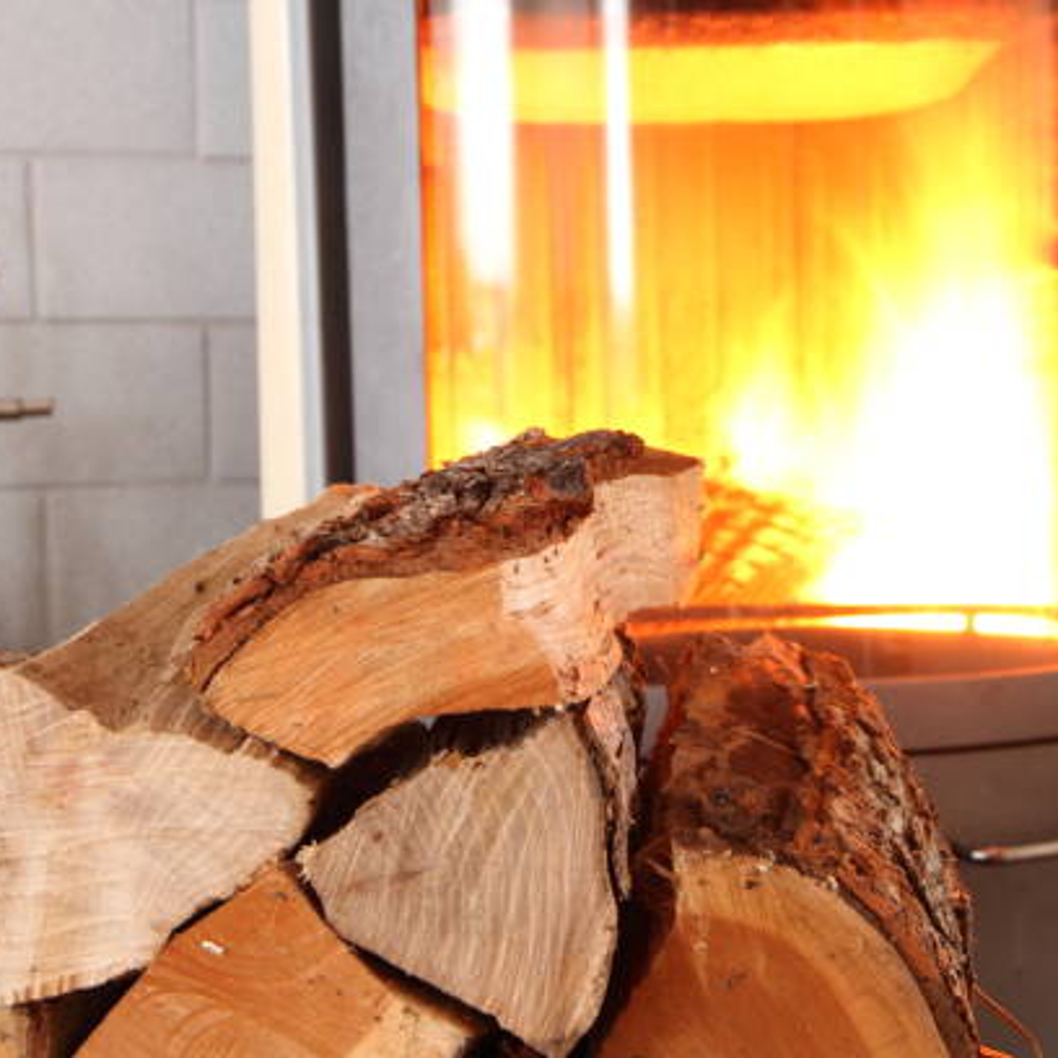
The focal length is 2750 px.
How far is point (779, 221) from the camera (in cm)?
141.4
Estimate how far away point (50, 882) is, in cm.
102.9
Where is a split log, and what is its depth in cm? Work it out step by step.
Position in the image: (457, 592)
Opposite edges: (208, 696), (696, 493)
Size in pixels = √((696 − 208)² + (696 − 493)²) = 529 px
Physical size ≈ 19.7 cm
Distance from the camera = focal length × physical size ÷ size in pixels = 2750 × 19.7 ÷ 529 = 102.4 cm
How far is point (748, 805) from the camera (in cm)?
108.7
